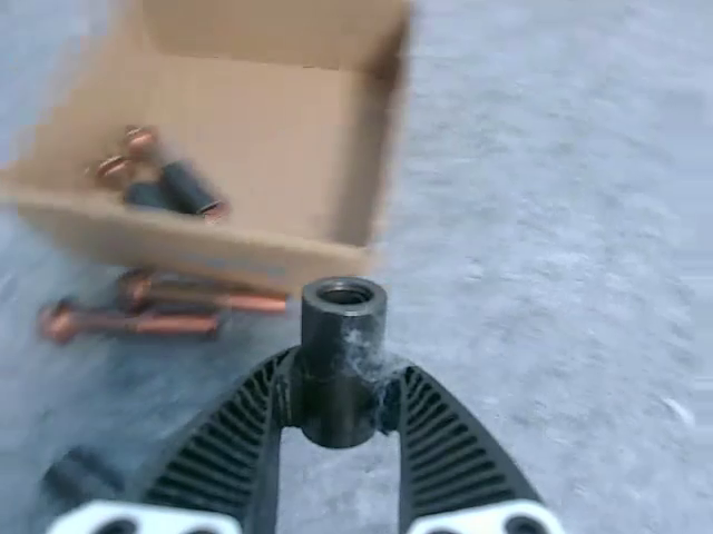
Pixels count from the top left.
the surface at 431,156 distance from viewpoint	27 centimeters
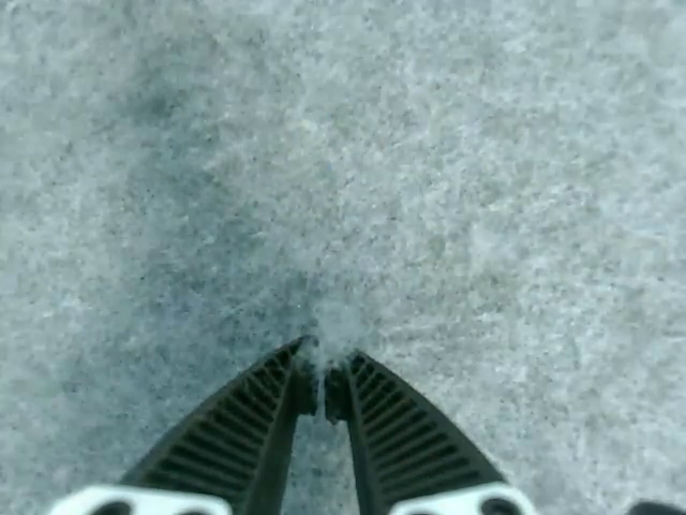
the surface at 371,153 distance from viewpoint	14 centimeters
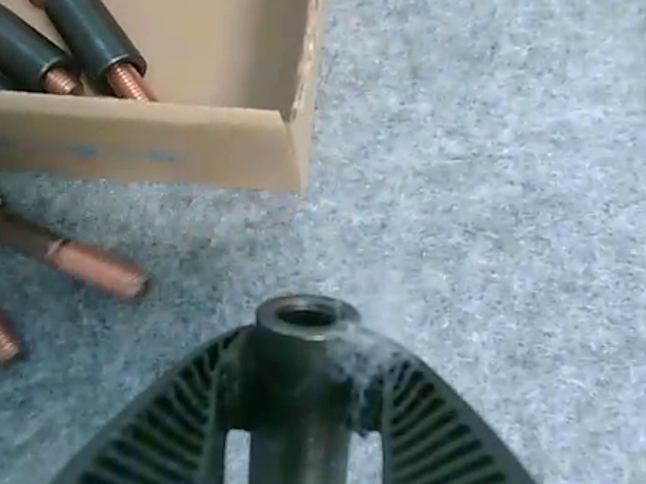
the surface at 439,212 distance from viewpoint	20 centimeters
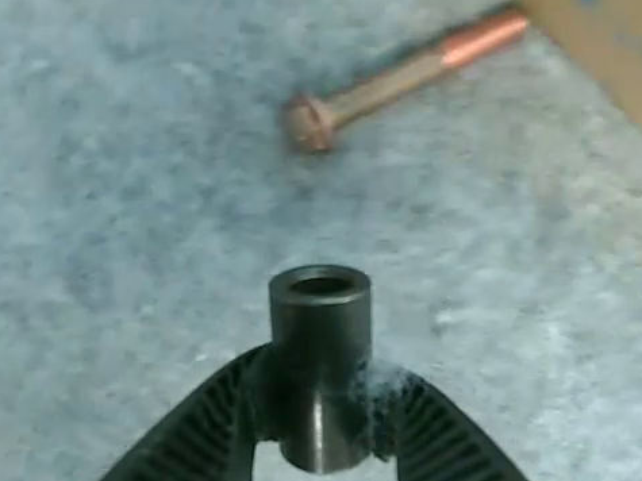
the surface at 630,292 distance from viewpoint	17 centimeters
